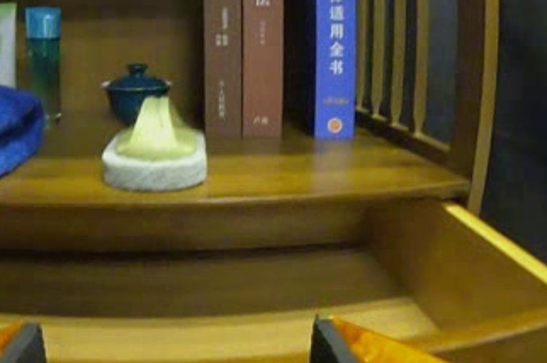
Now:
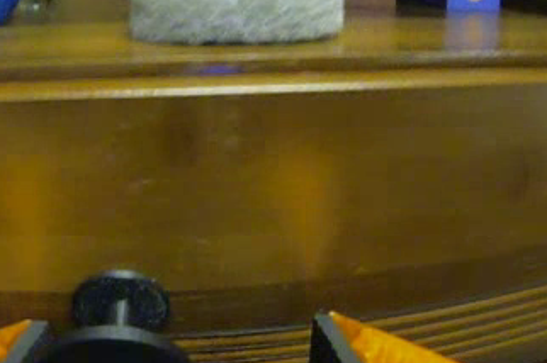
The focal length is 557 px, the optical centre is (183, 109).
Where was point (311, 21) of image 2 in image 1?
[184, 180]
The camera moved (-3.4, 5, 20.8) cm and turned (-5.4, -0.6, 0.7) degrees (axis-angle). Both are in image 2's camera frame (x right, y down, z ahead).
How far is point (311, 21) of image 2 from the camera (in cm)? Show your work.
In image 1: (184, 180)
Lens distortion: too large to triangulate
Depth ≈ 16.7 cm
